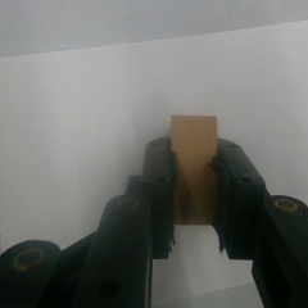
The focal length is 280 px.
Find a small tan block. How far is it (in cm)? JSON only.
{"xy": [193, 150], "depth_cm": 9.1}
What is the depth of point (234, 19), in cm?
11.9
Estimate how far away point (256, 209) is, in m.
0.08
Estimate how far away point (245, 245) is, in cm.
8.1
